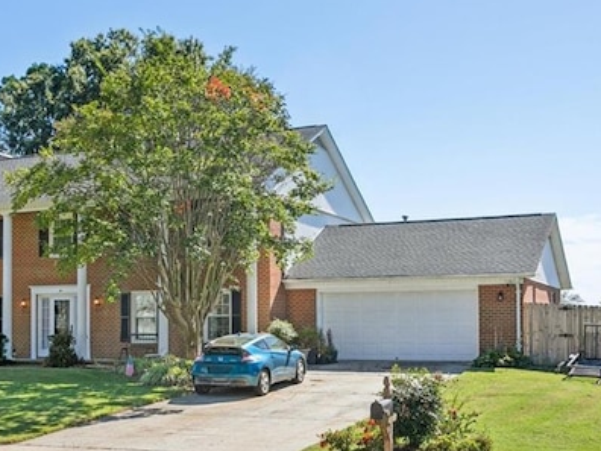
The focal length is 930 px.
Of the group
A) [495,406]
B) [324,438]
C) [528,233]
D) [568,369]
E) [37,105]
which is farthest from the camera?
[37,105]

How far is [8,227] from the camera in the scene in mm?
30741

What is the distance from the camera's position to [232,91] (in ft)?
77.8

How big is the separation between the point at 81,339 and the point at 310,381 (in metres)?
9.99

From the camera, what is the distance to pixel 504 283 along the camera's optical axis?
27.2m

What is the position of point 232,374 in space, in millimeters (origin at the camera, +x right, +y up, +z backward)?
(-1524, -3353, -20913)

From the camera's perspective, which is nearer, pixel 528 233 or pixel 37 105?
pixel 528 233

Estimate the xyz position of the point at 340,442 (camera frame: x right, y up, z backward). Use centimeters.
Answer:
(57, -309, -1335)

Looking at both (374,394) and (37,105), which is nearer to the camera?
(374,394)

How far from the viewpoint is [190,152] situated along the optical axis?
23.0m

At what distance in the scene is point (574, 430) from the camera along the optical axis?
47.7 feet

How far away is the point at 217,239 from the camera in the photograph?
79.0 feet

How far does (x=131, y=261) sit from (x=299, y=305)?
7928 mm

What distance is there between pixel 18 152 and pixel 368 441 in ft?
160

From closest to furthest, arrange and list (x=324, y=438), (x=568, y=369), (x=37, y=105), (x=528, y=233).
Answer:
(x=324, y=438) → (x=568, y=369) → (x=528, y=233) → (x=37, y=105)

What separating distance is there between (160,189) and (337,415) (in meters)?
8.47

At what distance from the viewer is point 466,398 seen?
18.7m

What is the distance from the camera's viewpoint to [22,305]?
3126 centimetres

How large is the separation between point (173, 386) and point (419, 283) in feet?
30.5

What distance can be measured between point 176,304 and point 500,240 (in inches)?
421

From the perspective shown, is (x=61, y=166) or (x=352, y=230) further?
(x=352, y=230)

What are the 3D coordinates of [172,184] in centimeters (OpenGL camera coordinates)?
(-332, 106, -2389)

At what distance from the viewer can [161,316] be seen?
29.3 m
